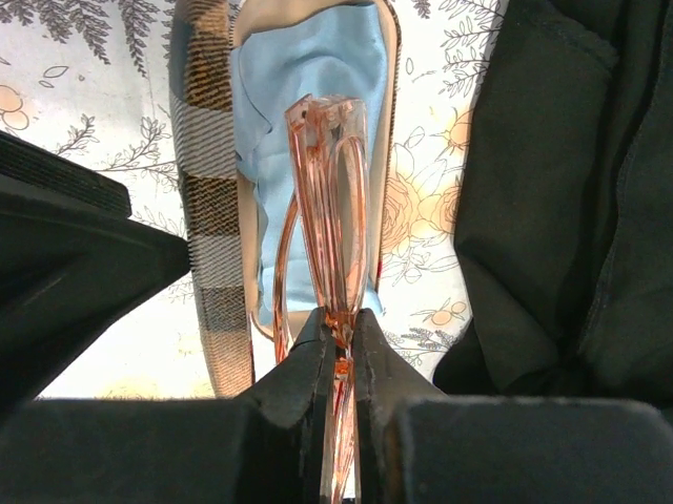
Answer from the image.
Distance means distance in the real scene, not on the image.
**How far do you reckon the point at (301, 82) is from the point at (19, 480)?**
157 mm.

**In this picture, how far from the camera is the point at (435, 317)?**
255 mm.

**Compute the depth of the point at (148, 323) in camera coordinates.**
232 mm.

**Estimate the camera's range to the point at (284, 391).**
79 mm.

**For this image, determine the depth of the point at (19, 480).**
30 mm.

